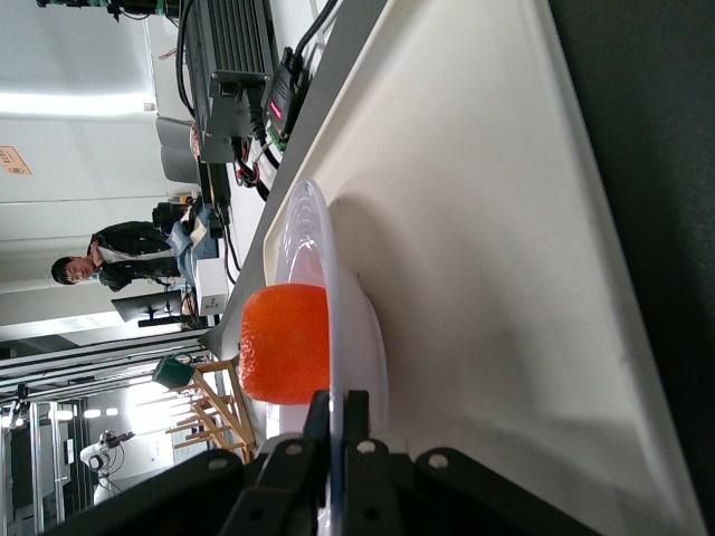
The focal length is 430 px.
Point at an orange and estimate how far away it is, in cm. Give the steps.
Location: (284, 365)
Opposite edges: (284, 285), (284, 403)
Span in the image = 403 - 285 = 118 px
Actual span ≈ 6.1 cm
Distance = focal length · actual span / span in the image = 430 · 6.1 / 118 = 22.2 cm
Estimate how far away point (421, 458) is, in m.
0.114
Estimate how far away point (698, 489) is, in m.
0.088
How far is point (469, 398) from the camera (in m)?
0.154
